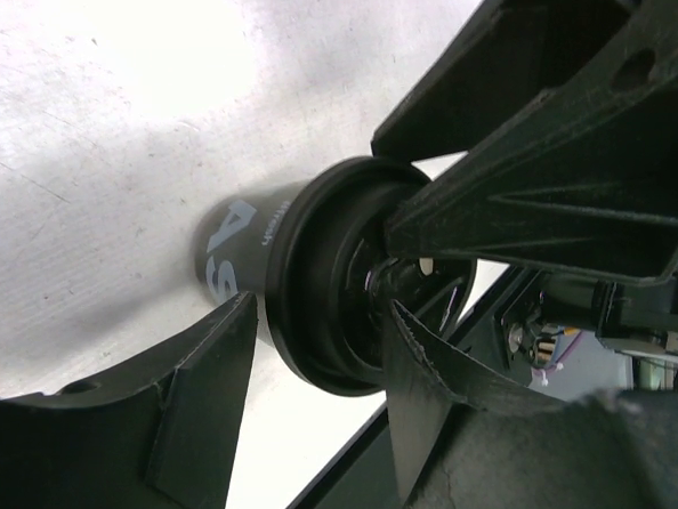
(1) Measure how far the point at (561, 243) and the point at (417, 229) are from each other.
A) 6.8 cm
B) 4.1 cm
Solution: B)
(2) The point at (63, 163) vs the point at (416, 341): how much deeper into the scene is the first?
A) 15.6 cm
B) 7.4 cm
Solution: B)
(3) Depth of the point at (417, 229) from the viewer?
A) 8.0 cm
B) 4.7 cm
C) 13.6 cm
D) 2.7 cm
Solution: C)
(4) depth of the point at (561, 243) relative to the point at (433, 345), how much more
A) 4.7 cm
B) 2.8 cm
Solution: B)
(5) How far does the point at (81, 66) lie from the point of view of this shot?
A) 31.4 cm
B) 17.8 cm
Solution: B)
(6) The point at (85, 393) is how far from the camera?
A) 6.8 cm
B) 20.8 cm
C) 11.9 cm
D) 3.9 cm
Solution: A)
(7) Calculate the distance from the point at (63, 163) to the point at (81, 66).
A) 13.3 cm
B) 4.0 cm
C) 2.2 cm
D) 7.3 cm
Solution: B)
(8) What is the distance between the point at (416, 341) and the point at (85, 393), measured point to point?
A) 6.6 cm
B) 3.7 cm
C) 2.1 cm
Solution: A)
